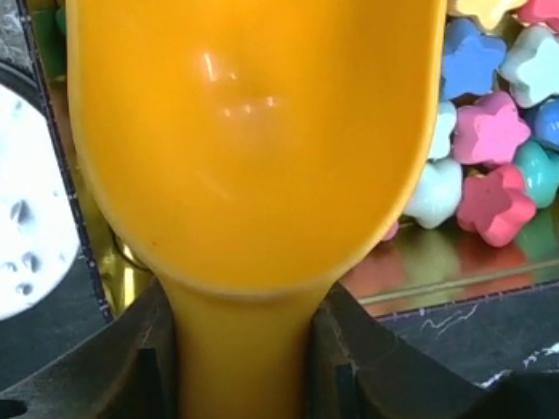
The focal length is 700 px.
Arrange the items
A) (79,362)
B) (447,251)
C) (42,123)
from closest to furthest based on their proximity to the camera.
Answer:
(79,362) → (42,123) → (447,251)

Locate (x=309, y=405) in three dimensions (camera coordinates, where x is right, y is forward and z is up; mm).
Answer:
(5, 116, -32)

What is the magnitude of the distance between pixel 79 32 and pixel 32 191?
4.00 inches

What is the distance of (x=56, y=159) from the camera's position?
194 millimetres

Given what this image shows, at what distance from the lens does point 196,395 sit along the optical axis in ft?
0.377

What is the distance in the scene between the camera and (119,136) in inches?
4.48

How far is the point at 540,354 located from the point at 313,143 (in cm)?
18.7

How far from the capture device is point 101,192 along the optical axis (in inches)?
4.35

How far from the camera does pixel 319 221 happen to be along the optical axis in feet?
0.376

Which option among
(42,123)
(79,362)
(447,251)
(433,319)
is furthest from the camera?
(433,319)

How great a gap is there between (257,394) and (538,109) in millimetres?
138

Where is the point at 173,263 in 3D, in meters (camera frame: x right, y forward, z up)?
(-0.017, 0.109, -0.008)

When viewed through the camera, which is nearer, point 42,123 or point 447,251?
point 42,123

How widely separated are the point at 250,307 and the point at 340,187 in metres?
0.025

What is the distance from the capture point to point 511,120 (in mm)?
205

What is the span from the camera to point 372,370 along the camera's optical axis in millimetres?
88

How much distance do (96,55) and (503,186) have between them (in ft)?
0.439

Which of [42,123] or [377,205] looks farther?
[42,123]

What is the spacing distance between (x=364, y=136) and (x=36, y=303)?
0.451 ft

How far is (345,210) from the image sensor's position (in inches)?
4.51

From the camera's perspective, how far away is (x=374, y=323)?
0.359ft

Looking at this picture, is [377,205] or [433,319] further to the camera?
[433,319]

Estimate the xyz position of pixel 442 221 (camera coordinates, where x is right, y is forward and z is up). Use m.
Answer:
(0.051, 0.219, -0.004)
